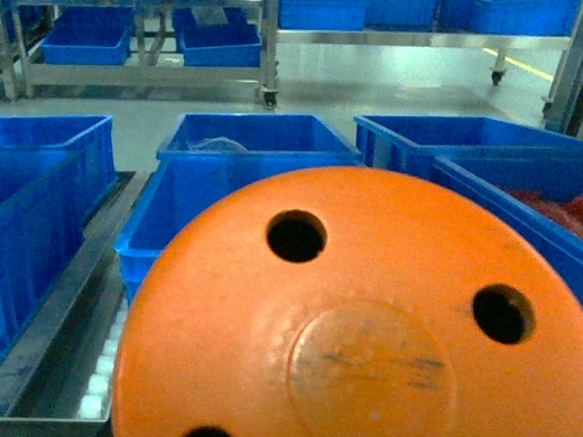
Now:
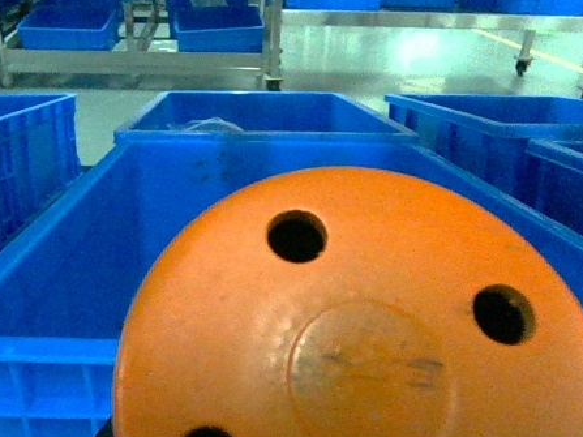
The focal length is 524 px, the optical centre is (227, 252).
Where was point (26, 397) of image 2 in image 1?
hidden
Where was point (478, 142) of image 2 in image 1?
[404, 159]
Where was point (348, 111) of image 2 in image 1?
[321, 132]
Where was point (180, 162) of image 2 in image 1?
[201, 173]
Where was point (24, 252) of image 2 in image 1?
[138, 223]
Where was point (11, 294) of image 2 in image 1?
[136, 241]
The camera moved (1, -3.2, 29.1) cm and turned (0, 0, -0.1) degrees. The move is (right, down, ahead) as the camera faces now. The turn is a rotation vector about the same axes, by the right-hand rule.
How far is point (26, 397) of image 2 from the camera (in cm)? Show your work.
Same point in image 1: hidden, so can't triangulate
Estimated depth ~ 19.1 cm
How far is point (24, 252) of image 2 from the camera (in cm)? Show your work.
Same point in image 1: (138, 223)
Lens distortion: small
With the camera's turn undone = (138, 223) rotated by (0, 0, 0.1) degrees = (138, 223)
Parallax in x = 138 - 24 = 114 px
Pixels from centre = 138 - 227 = -89 px
Depth = (focal length * move right - pixels from centre * move ahead) / parallax = (524 * 1 - (-89) * 29.1) / 114 = (524 - (-2589.9)) / 114 = 3113.9 / 114 = 27.3 cm
